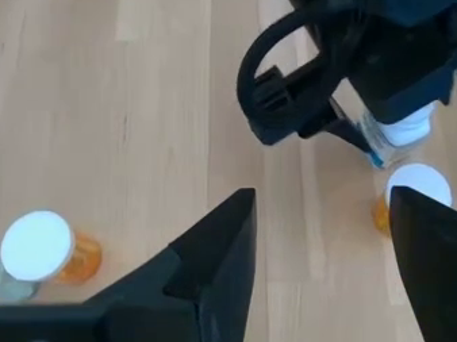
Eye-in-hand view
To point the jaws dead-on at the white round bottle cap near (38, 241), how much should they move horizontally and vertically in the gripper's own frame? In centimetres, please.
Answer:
Left by 17.4cm, down by 11.1cm.
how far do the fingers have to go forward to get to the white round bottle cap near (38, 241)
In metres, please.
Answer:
0.147m.
